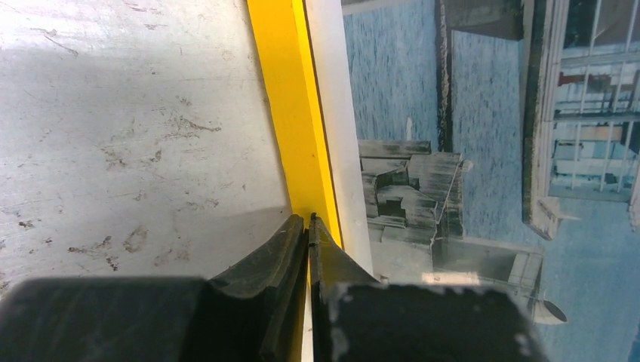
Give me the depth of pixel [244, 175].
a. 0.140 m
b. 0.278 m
a
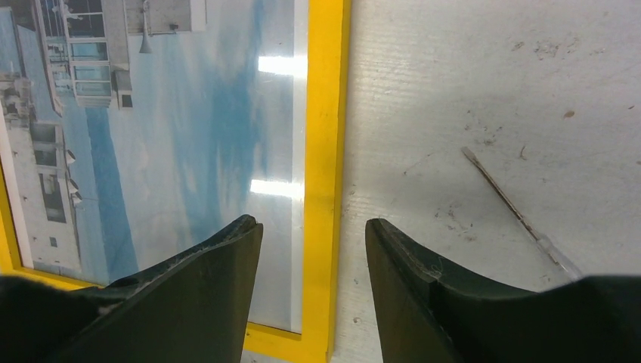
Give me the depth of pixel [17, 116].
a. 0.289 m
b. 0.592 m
a
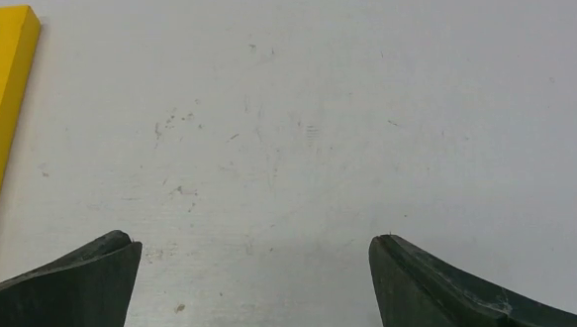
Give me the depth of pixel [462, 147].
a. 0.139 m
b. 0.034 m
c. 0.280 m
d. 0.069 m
c
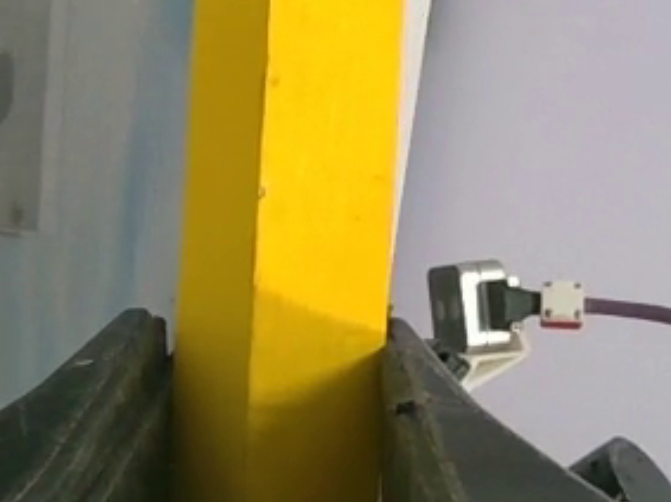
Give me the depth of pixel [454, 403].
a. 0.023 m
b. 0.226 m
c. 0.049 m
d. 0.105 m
d
